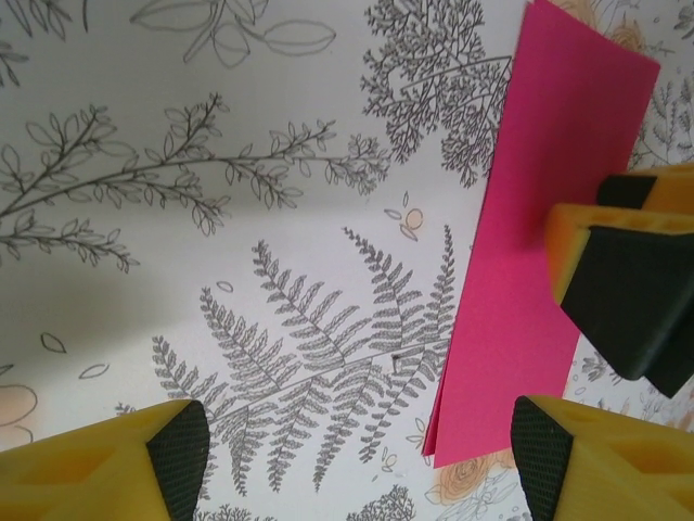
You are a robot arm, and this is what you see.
Measured along the approach axis, the fingertips are short of the pink paper at (579, 91) by 12 centimetres.
The left/right gap between the gripper fingers and the pink paper at (579, 91) measures 9 centimetres to the right.
To point straight at the pink paper at (579, 91), the robot's hand shifts in its camera picture up.
